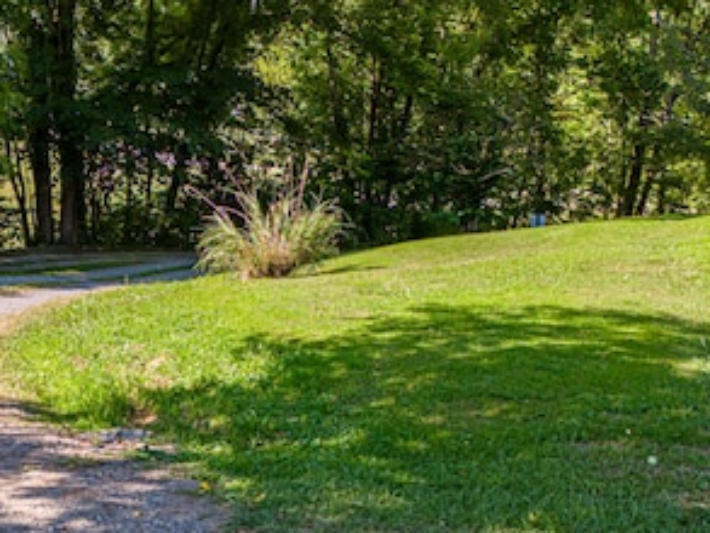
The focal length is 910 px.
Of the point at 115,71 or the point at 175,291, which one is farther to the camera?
the point at 115,71

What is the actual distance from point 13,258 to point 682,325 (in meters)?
14.3

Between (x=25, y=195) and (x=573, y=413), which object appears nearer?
(x=573, y=413)

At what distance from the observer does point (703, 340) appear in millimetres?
7055

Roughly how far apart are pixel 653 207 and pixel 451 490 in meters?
27.9

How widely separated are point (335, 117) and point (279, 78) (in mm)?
2583

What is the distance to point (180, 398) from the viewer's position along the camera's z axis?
6231 mm

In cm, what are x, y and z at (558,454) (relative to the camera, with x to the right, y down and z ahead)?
(104, 98, 477)

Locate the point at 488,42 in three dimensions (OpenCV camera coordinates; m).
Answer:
(2.77, -4.73, 20.28)

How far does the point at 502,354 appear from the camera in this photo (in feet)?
22.0

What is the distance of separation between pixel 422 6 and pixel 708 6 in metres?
9.60

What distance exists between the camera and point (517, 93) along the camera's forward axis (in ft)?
79.6

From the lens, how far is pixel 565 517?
3.97 metres

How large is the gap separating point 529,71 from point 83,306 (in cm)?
1787

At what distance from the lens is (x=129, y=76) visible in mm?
20547

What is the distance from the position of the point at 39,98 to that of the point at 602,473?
17644mm

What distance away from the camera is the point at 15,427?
18.9 feet

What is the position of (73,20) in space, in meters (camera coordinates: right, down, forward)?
(-6.47, -5.61, 20.98)

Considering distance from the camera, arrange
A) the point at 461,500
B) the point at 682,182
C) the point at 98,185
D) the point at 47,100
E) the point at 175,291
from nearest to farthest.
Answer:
1. the point at 461,500
2. the point at 175,291
3. the point at 47,100
4. the point at 98,185
5. the point at 682,182

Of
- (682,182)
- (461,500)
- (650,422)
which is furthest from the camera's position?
(682,182)

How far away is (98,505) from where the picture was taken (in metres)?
4.36

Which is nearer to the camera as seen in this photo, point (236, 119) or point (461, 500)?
point (461, 500)

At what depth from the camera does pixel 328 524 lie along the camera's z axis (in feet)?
13.3
